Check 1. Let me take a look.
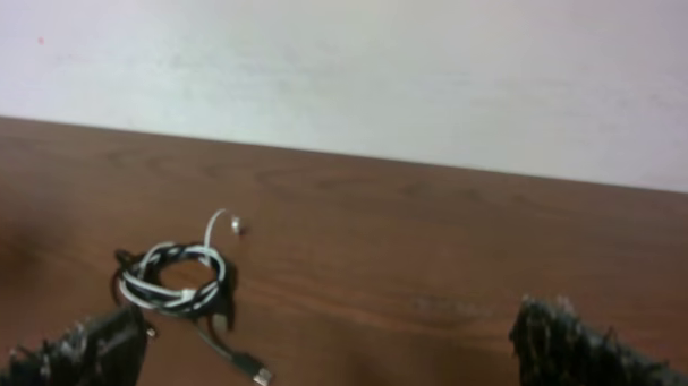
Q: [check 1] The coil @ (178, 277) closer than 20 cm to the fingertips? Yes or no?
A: No
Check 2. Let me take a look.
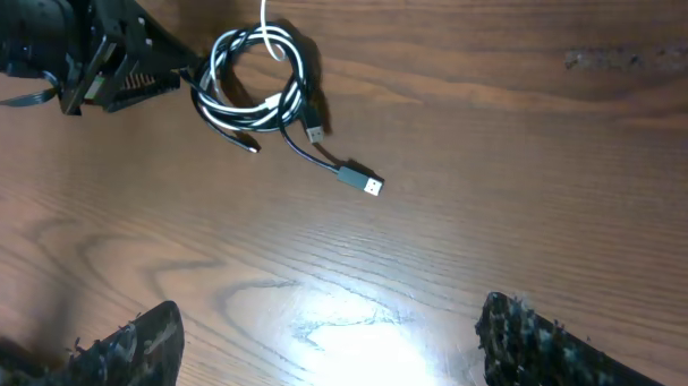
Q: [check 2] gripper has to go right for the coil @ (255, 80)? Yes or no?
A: No
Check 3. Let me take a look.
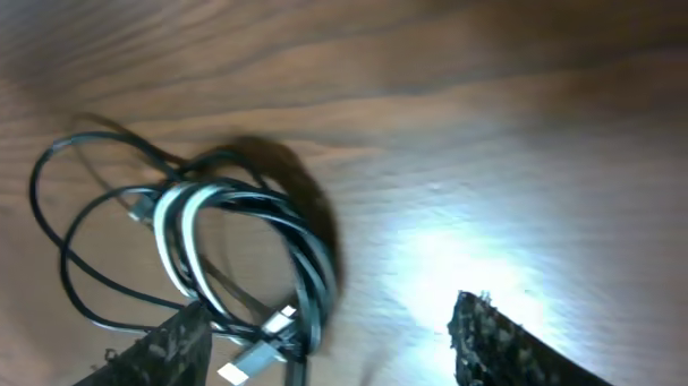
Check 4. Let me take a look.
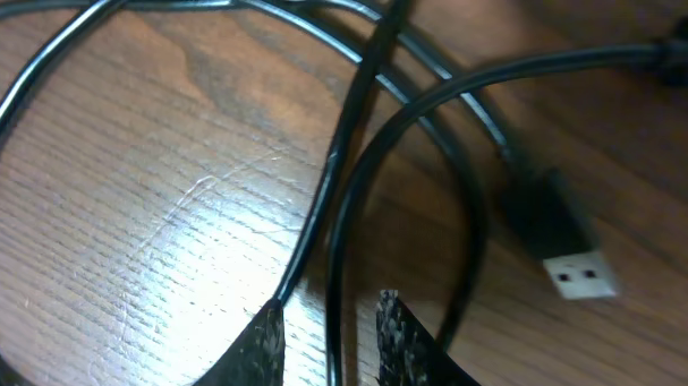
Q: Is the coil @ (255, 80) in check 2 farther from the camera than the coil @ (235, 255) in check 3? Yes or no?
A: Yes
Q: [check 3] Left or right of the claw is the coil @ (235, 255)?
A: left
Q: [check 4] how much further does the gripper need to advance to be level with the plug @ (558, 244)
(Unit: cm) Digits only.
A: 1.2
